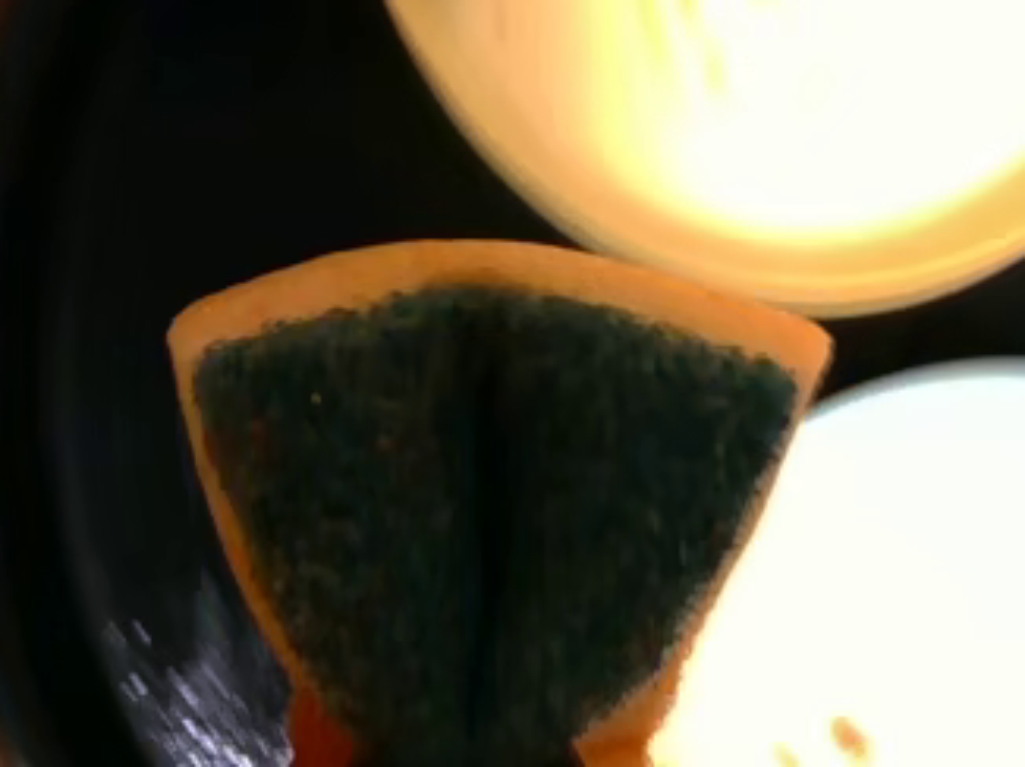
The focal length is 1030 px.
Prompt: I'm curious how wide the dark sponge is.
a: 2.3 centimetres
b: 4.3 centimetres
Response: b

Prompt: closest to cam between the yellow plate and the dark sponge?
a: the yellow plate
b: the dark sponge
Response: b

Prompt: How much is the distance from the yellow plate near (812, 55) to the dark sponge near (498, 447)?
a: 27.1 centimetres
b: 9.0 centimetres
c: 5.2 centimetres
d: 15.7 centimetres
Response: d

